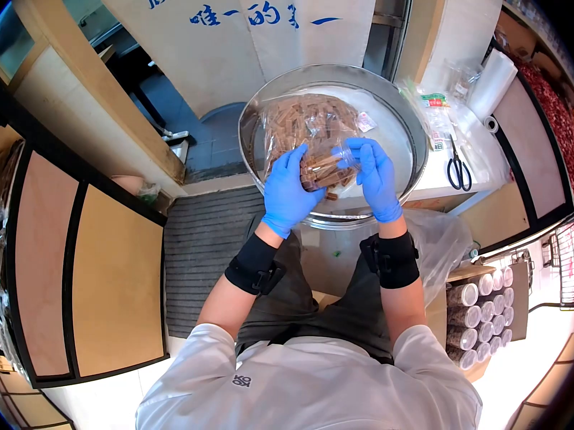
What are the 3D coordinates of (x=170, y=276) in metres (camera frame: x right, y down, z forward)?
(-0.608, 0.327, 1.007)

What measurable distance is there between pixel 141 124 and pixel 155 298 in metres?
0.801

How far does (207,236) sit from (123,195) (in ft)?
1.527

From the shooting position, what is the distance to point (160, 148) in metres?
0.833

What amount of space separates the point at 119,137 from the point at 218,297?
73.9cm

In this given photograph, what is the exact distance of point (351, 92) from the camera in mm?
558

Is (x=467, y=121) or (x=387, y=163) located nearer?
(x=387, y=163)

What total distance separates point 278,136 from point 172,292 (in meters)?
0.976

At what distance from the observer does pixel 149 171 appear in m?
0.863

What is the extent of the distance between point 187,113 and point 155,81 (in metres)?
0.662

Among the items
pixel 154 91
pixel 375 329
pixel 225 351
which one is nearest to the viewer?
pixel 225 351

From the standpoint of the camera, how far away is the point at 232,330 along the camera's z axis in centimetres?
34.5

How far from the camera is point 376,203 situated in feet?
1.079

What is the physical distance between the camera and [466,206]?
735 millimetres

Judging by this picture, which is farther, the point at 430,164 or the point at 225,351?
the point at 430,164

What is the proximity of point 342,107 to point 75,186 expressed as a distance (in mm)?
865

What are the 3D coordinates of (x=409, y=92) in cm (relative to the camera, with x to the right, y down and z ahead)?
(32.8, -31.8, 44.7)

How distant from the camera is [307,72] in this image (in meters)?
0.533

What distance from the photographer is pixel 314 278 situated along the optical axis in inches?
39.25

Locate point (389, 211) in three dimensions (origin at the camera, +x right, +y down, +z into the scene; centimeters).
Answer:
(16.8, -0.6, 33.3)

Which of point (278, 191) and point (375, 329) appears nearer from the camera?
point (278, 191)

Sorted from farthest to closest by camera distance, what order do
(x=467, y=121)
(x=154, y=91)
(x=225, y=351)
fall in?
1. (x=154, y=91)
2. (x=467, y=121)
3. (x=225, y=351)

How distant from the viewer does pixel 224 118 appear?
115.1cm
